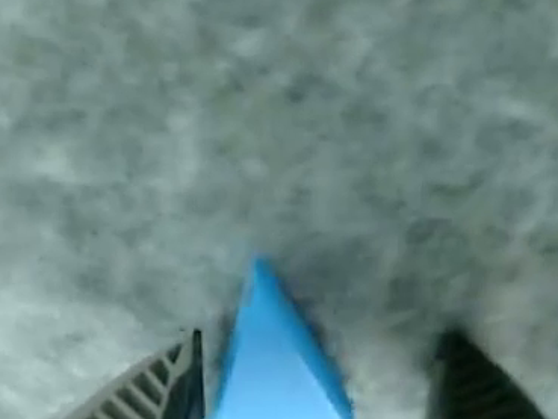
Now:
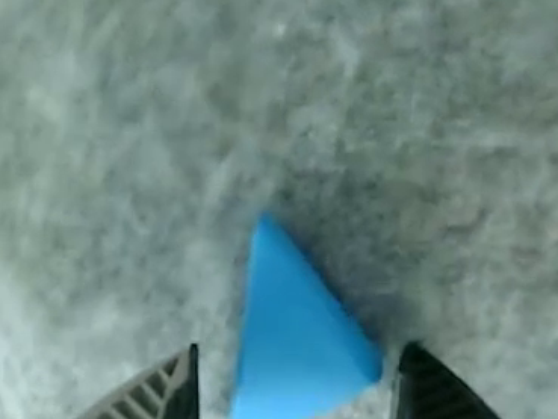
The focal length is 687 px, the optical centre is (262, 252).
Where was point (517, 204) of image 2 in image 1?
[514, 185]
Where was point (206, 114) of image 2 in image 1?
out of view
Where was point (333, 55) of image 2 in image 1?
out of view
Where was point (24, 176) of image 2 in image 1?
out of view
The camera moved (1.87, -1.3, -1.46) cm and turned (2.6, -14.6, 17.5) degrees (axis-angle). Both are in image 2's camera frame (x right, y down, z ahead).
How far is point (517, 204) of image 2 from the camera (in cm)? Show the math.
Same point in image 1: (514, 185)
Lens distortion: small
With the camera's turn undone = (514, 185) rotated by (-2.6, 14.6, -17.5) degrees = (700, 98)
Disparity in x = 700 - 517 = 183 px
Pixels from centre = 700 - 262 = 438 px
Depth = (focal length · move right - pixels from centre · move ahead) / disparity = (687 · 1.87 - 438 · (-1.46)) / 183 = (1284.69 - (-639.48)) / 183 = 1924.17 / 183 = 10.5 cm
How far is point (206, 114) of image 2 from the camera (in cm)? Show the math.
Same point in image 1: out of view, so can't triangulate
Estimated depth ≈ 10.6 cm
